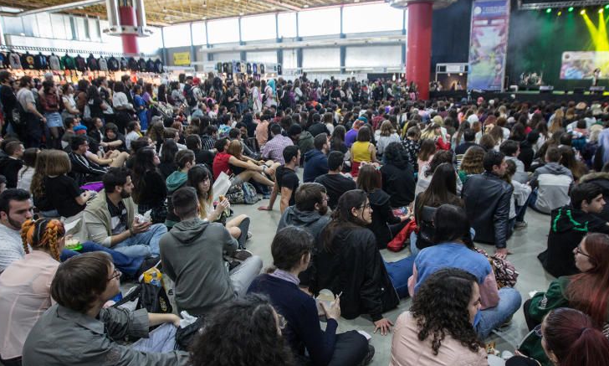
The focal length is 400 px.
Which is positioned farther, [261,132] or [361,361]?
[261,132]

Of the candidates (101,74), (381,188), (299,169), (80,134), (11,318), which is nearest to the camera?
(11,318)

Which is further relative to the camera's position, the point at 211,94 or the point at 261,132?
the point at 211,94

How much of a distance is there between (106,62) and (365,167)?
15549mm

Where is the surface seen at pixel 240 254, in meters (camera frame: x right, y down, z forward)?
(-0.59, 0.67, 3.79)

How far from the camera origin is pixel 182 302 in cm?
274

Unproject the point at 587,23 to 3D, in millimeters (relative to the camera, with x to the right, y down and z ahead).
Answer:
(12282, -6908, 16996)

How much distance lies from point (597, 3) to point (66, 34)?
107ft

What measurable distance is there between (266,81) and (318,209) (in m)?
13.4

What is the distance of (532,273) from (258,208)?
3668 mm

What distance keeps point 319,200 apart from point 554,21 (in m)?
19.4

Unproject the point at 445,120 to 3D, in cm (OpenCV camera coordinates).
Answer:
(274, -121, 768)

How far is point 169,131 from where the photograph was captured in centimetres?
654

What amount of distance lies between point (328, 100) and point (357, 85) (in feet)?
7.18

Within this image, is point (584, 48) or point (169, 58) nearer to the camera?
point (584, 48)

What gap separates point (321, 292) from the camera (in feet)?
11.3

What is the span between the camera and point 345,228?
275 centimetres

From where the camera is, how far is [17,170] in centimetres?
537

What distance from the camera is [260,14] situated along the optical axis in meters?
30.7

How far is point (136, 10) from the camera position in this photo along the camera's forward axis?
61.0 ft

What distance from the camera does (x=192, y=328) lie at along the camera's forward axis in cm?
242

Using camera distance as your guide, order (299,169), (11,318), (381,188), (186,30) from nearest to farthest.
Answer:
(11,318), (381,188), (299,169), (186,30)

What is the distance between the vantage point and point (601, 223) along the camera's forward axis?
310 cm
